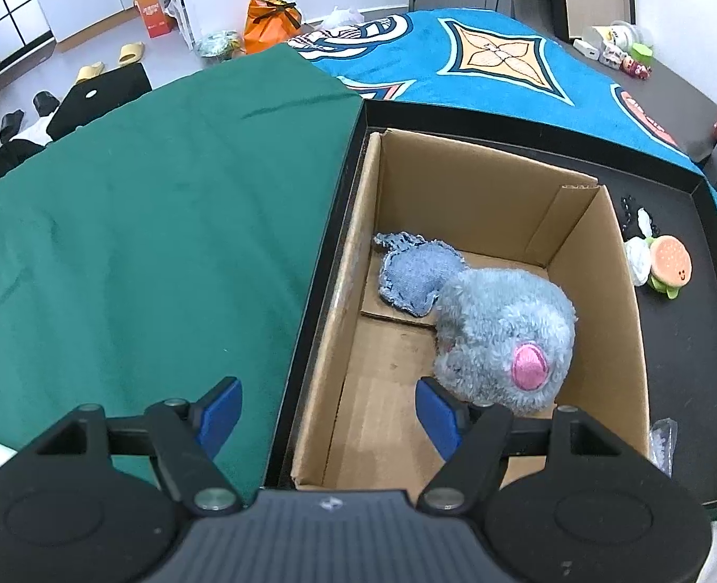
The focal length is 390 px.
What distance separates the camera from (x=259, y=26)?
3.411 ft

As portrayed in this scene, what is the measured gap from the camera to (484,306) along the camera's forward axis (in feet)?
0.602

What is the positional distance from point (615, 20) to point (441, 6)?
0.851 m

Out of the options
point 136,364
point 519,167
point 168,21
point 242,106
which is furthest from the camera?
point 168,21

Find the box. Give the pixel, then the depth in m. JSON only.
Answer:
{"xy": [593, 277], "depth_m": 0.202}

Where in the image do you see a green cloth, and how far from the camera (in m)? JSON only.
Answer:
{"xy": [124, 235], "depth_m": 0.316}

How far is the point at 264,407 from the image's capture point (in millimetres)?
240

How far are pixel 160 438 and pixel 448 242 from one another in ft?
0.788

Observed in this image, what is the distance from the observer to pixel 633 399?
143 mm

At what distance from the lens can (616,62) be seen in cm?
52.1

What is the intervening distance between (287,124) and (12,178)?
400 millimetres

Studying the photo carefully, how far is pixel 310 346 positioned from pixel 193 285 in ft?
0.367

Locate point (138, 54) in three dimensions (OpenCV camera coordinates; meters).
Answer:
(-0.955, -1.059, 1.300)

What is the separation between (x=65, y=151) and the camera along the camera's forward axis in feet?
1.258

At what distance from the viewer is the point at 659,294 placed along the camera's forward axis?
27.3 cm

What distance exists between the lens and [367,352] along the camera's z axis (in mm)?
242

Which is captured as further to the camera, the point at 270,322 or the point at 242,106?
the point at 242,106

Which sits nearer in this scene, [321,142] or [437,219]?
[437,219]

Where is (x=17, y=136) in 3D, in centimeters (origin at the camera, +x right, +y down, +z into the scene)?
(-141.3, -65.8, 107.4)

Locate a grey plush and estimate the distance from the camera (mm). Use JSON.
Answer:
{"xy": [503, 335], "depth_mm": 168}
